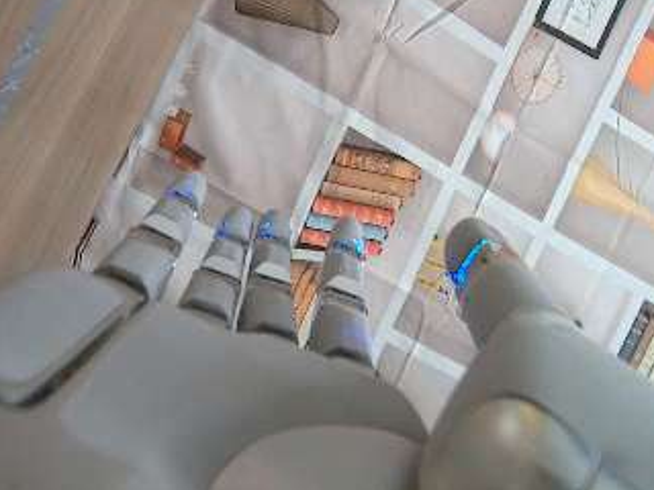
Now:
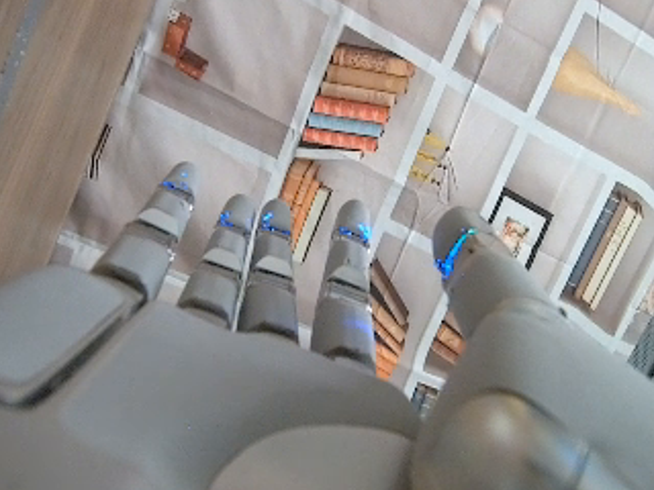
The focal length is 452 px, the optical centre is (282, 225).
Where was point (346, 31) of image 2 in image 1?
[350, 133]
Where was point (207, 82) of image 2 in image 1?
[203, 178]
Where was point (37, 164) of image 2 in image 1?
[1, 272]
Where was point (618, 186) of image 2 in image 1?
[646, 305]
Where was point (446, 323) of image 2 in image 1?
hidden
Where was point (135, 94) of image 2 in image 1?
[127, 188]
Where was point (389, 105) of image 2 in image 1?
[394, 208]
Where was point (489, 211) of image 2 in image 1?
hidden
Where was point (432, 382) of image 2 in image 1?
out of view
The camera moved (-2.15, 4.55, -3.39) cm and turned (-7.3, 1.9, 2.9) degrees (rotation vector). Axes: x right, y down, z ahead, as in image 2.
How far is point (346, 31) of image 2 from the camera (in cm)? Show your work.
In image 1: (350, 133)
Lens distortion: small, but non-square pixels can throw off triangulation
Estimated depth ≈ 53.3 cm
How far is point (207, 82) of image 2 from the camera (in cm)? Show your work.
In image 1: (203, 178)
Lens distortion: small, but non-square pixels can throw off triangulation
Estimated depth ≈ 51.9 cm
